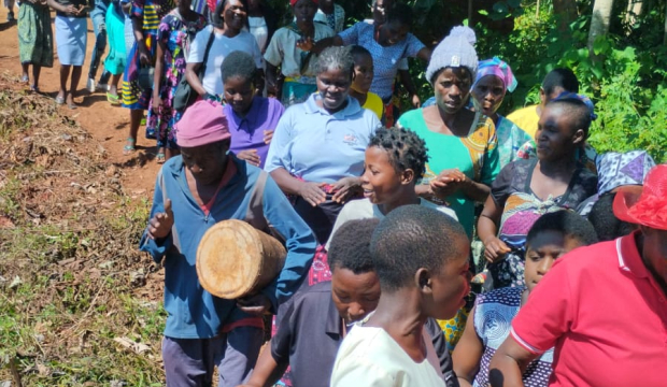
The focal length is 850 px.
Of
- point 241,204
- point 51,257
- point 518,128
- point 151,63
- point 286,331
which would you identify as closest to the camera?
point 286,331

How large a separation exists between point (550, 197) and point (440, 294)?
2114 millimetres

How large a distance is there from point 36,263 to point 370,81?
303 centimetres

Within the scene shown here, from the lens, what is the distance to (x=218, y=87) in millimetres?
7016

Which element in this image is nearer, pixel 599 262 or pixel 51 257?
pixel 599 262

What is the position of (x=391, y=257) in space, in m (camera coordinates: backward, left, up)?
(-2.44, -0.17, -0.18)

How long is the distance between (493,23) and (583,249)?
7645mm

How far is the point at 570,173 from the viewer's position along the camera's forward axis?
14.5 feet

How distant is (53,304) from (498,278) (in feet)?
11.5

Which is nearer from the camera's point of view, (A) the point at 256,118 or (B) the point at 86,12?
(A) the point at 256,118

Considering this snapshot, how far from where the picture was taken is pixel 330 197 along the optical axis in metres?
4.98

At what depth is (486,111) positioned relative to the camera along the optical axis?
5.74 m

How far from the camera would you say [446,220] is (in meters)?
2.53

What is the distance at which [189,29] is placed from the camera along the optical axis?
764cm

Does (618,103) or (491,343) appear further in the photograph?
(618,103)

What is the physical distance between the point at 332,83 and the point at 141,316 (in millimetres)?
2374

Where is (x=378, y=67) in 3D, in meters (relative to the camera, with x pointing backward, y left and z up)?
(-6.97, -0.37, 1.04)

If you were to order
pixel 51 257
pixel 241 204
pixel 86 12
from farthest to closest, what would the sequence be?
pixel 86 12 → pixel 51 257 → pixel 241 204

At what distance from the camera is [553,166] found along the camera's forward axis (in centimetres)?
445

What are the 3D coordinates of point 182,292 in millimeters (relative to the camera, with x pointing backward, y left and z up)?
(-4211, 750, -494)

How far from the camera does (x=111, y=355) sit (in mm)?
5668

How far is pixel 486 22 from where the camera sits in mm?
9922

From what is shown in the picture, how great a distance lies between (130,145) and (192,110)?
5669mm
